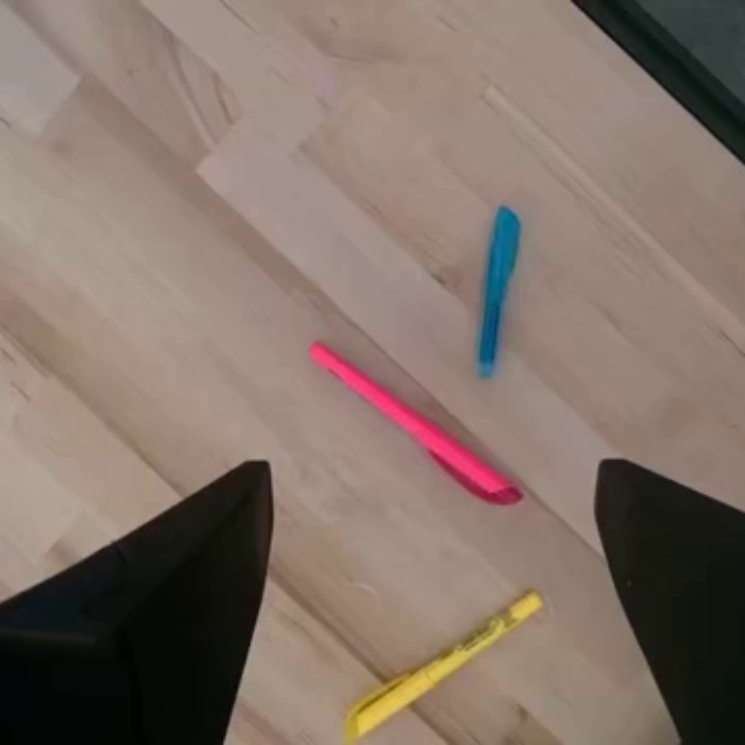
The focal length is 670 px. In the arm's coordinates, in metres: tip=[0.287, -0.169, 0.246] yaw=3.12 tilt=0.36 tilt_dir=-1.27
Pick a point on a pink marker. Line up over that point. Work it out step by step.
Pink marker: pixel (416, 427)
Spot straight below the gripper: (456, 409)
Gap right in the picture ≈ -0.021 m
Gap up in the picture ≈ -0.009 m
Picture right, in the arm's axes = (cos(yaw), sin(yaw)) = (cos(3.12), sin(3.12)) = (-1.000, 0.022)
Picture up, in the arm's axes = (-sin(yaw), cos(yaw)) = (-0.022, -1.000)
Move = gap right × picture right + gap up × picture up = -0.021 × (-1.000, 0.022) + (-0.009) × (-0.022, -1.000) = (0.021, 0.009) m
New position = tip + move = (0.287, -0.169) + (0.021, 0.009) = (0.308, -0.160) m
Distance to move = √(0.021² + 0.009²) = 0.023 m
Lined up before moving (within 0.02 m)? 0.023 ≥ 0.02, so no
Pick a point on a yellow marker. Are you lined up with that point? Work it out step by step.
Yellow marker: pixel (441, 663)
Spot straight below the gripper: (456, 409)
Gap right in the picture ≈ -0.007 m
Gap up in the picture ≈ -0.142 m
Picture right, in the arm's axes = (cos(yaw), sin(yaw)) = (cos(3.12), sin(3.12)) = (-1.000, 0.022)
Picture up, in the arm's axes = (-sin(yaw), cos(yaw)) = (-0.022, -1.000)
Move = gap right × picture right + gap up × picture up = -0.007 × (-1.000, 0.022) + (-0.142) × (-0.022, -1.000) = (0.010, 0.142) m
New position = tip + move = (0.287, -0.169) + (0.010, 0.142) = (0.297, -0.027) m
Distance to move = √(0.010² + 0.142²) = 0.142 m
Lined up (within 0.02 m)? 0.142 ≥ 0.02, so no
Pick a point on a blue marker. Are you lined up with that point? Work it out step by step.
Blue marker: pixel (497, 286)
Spot straight below the gripper: (456, 409)
Gap right in the picture ≈ 0.023 m
Gap up in the picture ≈ 0.066 m
Picture right, in the arm's axes = (cos(yaw), sin(yaw)) = (cos(3.12), sin(3.12)) = (-1.000, 0.022)
Picture up, in the arm's axes = (-sin(yaw), cos(yaw)) = (-0.022, -1.000)
Move = gap right × picture right + gap up × picture up = 0.023 × (-1.000, 0.022) + 0.066 × (-0.022, -1.000) = (-0.024, -0.065) m
New position = tip + move = (0.287, -0.169) + (-0.024, -0.065) = (0.263, -0.234) m
Distance to move = √((-0.024)² + (-0.065)²) = 0.069 m
Lined up (within 0.02 m)? 0.069 ≥ 0.02, so no
